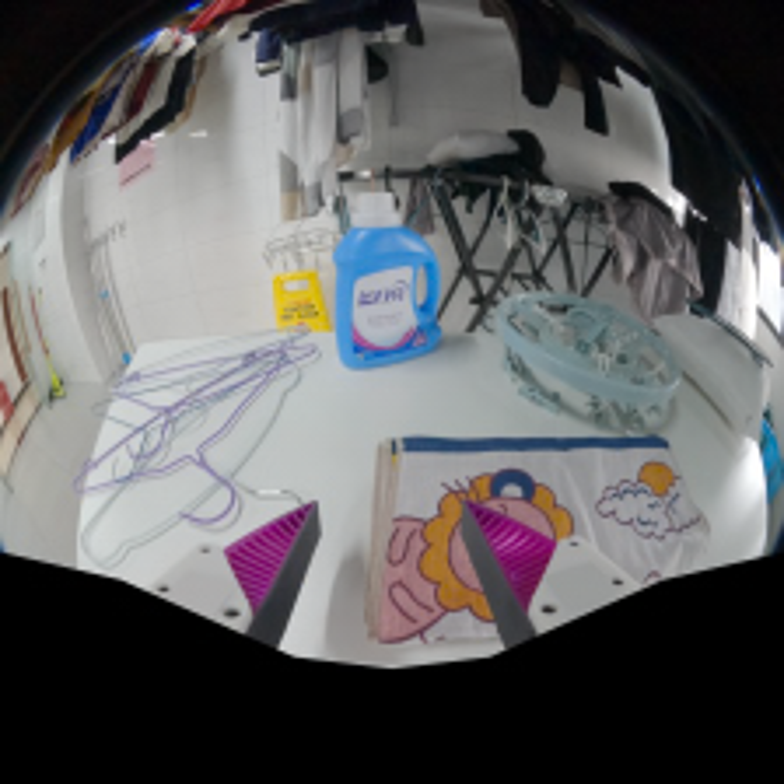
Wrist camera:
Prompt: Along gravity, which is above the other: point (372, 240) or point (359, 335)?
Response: point (372, 240)

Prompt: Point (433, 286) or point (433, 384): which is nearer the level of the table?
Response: point (433, 384)

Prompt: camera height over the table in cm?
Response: 22.3

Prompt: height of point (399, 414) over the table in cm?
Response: 0.0

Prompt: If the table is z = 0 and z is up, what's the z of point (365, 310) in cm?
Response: 8.2

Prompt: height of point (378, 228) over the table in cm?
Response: 18.4

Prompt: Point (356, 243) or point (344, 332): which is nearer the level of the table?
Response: point (344, 332)

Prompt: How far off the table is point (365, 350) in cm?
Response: 2.7

